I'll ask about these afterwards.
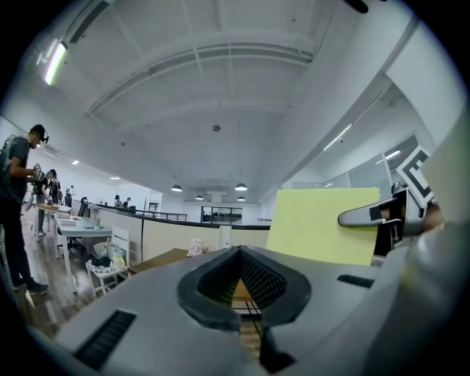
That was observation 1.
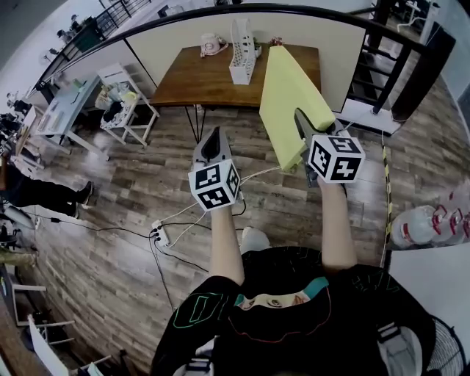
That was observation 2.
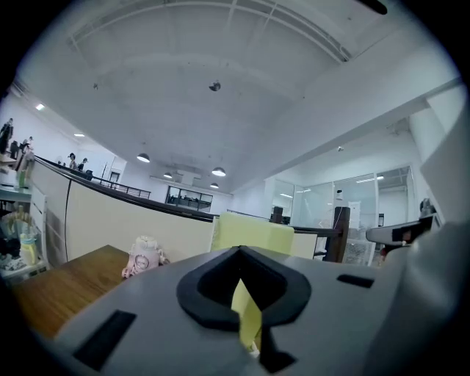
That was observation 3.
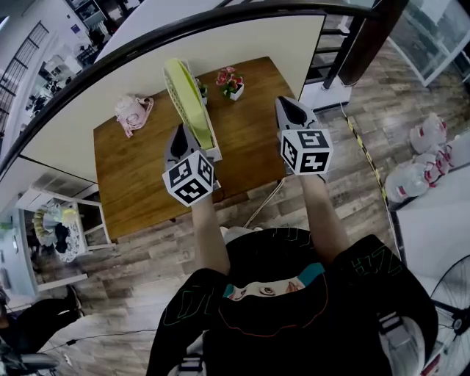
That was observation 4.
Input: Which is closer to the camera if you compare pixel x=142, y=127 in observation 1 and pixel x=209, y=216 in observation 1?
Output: pixel x=142, y=127 in observation 1
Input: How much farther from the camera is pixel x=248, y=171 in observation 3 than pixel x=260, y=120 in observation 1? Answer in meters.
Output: 1.63 m
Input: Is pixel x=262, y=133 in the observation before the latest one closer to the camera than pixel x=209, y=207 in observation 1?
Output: yes
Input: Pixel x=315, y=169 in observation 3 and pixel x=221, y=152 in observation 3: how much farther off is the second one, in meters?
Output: around 1.20 m
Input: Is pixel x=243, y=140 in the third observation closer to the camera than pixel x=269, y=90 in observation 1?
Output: no
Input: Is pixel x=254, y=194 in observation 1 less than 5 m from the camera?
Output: no
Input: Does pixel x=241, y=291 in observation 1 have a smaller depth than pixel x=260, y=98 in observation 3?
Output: yes
